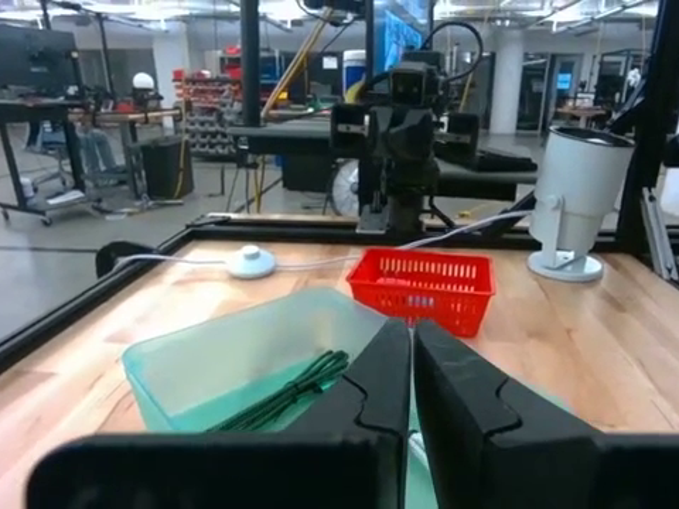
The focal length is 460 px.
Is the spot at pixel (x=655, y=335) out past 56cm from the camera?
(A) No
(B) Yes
(A) No
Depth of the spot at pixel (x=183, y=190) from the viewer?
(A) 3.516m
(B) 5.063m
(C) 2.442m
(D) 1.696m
(A) 3.516m
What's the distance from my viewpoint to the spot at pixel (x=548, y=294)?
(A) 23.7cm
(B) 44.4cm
(B) 44.4cm
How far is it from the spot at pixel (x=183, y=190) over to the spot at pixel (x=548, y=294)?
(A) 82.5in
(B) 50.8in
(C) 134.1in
(C) 134.1in
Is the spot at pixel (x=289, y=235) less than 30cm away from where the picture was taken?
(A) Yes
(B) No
(B) No
